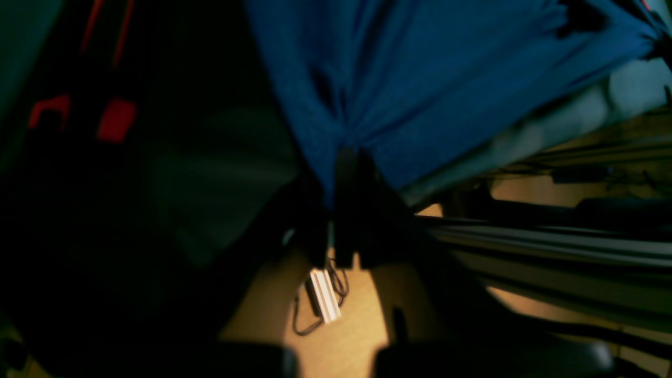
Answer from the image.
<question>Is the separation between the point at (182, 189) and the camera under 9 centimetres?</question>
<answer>nope</answer>
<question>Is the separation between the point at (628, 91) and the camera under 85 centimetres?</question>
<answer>yep</answer>
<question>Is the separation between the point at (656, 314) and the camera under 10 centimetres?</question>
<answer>nope</answer>
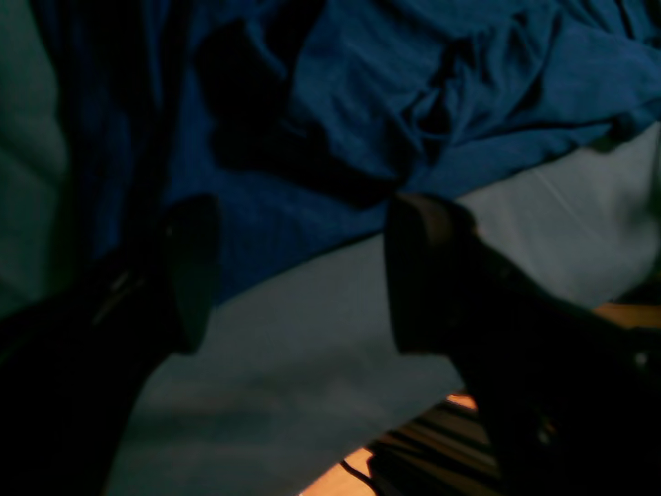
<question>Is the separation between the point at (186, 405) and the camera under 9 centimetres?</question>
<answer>nope</answer>
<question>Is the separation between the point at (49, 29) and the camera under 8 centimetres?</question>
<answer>nope</answer>
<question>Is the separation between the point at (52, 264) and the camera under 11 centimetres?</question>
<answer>nope</answer>
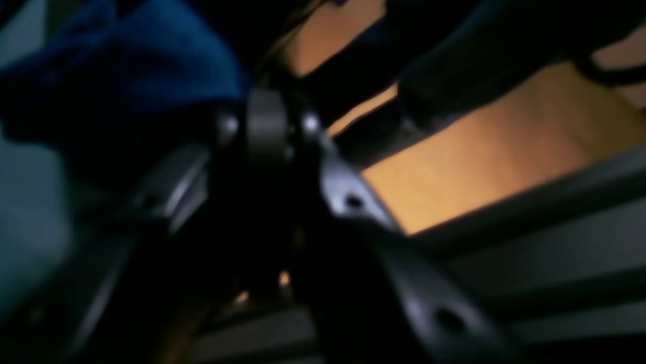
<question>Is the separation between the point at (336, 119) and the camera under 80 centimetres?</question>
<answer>nope</answer>
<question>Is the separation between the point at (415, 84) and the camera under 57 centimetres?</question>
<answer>nope</answer>
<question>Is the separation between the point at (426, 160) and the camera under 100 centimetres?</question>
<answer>nope</answer>
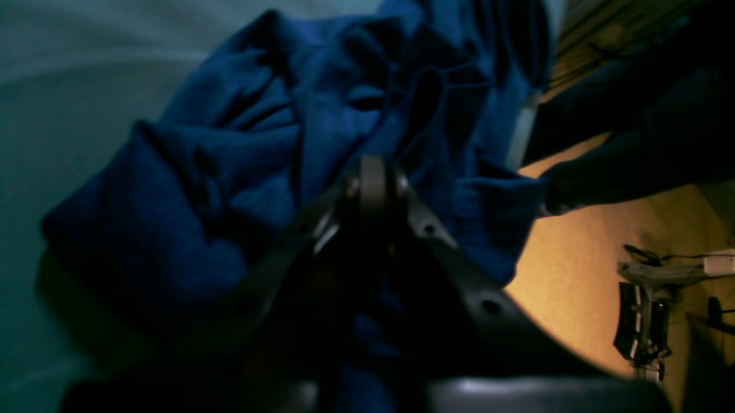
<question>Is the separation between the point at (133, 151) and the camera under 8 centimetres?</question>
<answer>nope</answer>
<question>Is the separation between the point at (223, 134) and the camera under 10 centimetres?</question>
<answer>nope</answer>
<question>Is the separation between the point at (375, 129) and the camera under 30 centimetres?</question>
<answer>yep</answer>
